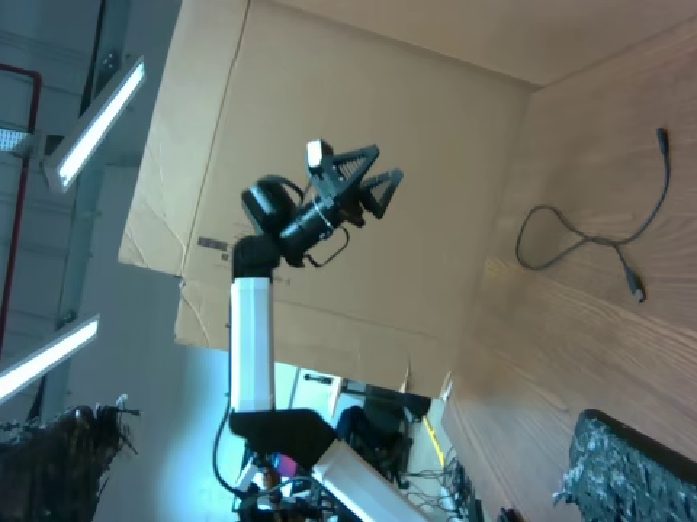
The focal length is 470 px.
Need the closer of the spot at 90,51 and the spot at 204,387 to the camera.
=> The spot at 90,51, it seems.
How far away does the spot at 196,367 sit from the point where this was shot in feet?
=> 11.2 feet.
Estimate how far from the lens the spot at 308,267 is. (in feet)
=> Around 3.4 feet.
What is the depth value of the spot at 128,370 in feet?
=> I'd say 11.1 feet.
